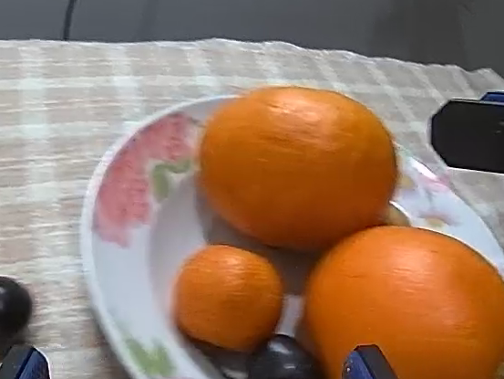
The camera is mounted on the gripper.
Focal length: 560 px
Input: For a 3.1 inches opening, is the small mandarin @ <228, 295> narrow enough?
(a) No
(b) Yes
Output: (b) Yes
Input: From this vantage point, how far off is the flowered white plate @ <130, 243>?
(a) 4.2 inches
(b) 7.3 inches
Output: (b) 7.3 inches
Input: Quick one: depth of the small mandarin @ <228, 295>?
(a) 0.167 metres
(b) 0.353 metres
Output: (a) 0.167 metres
